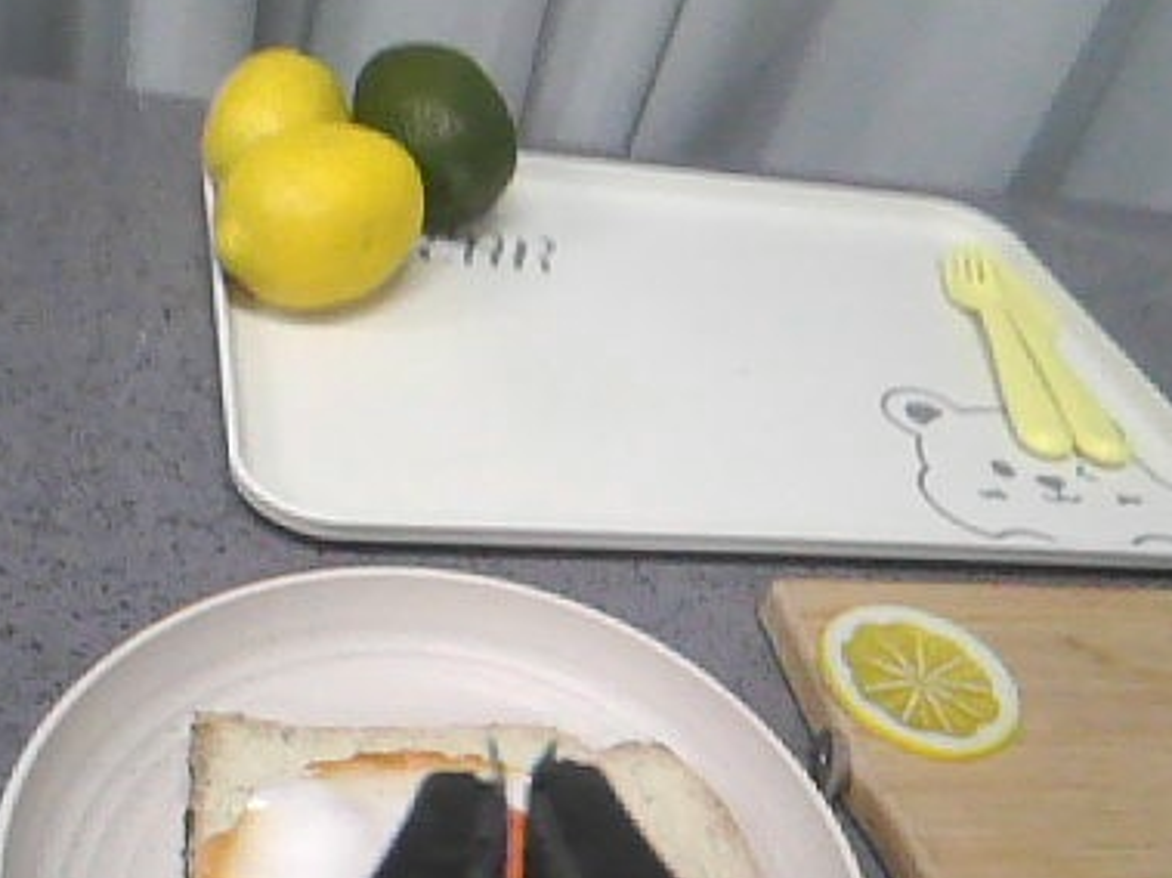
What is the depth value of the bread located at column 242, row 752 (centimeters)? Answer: Roughly 36.2 centimeters.
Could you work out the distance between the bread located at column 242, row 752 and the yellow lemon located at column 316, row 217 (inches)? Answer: Just about 8.9 inches.
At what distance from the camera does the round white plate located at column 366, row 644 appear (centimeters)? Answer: Its depth is about 41.4 centimeters.
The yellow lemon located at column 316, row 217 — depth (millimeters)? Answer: Somewhere near 524 millimeters.
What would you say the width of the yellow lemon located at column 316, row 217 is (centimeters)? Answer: roughly 7.4 centimeters
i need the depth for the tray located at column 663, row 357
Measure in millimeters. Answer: 590 millimeters, roughly.
